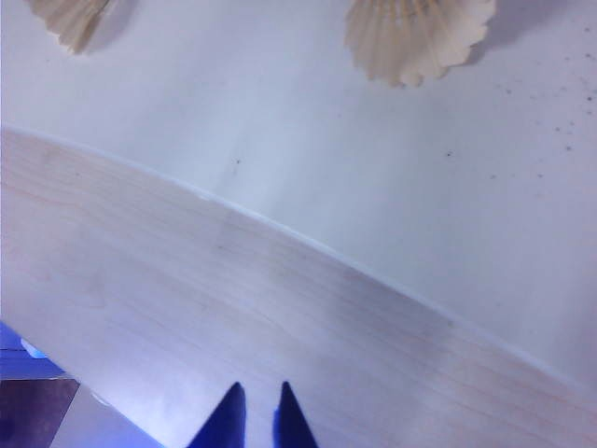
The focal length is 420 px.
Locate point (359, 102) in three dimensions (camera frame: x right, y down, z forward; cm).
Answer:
(2.8, -6.1, 21.4)

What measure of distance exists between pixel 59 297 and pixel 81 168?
11.0cm

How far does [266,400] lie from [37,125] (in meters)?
0.256

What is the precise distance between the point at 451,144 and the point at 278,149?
0.286 ft

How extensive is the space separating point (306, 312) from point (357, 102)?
12.5 cm

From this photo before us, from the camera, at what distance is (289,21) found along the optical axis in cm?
24.7

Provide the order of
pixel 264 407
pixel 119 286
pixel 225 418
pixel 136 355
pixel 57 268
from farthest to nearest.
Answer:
pixel 57 268
pixel 119 286
pixel 136 355
pixel 264 407
pixel 225 418

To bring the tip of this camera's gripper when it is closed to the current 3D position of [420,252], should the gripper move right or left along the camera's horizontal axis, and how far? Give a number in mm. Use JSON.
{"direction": "right", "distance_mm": 59}

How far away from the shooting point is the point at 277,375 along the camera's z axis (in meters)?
0.252

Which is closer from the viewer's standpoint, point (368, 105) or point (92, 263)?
point (368, 105)

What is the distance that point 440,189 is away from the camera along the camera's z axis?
0.186 metres

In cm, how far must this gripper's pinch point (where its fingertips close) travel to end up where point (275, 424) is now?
16.8

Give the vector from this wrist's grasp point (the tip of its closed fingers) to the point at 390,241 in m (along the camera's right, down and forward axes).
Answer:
(0.047, -0.029, 0.093)

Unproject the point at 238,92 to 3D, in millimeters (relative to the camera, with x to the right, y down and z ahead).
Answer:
(-38, -75, 247)

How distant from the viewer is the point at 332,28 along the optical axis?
0.234m

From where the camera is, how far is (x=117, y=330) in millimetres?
306

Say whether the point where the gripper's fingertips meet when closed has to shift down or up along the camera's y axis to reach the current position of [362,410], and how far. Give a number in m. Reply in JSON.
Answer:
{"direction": "down", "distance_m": 0.064}

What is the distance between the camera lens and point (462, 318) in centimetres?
16.9

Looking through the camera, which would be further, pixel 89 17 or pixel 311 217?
pixel 89 17

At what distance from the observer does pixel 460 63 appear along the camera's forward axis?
0.652 feet

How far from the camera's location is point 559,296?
0.520 ft

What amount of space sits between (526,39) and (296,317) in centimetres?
18.7

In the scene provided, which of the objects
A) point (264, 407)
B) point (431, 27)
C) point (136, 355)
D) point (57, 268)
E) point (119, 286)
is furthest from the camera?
point (57, 268)

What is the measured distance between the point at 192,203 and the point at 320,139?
134 mm

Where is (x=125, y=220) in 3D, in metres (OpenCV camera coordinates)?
(-0.139, -0.001, 0.332)

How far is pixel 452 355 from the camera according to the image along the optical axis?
219mm

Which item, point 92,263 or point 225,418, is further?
point 92,263
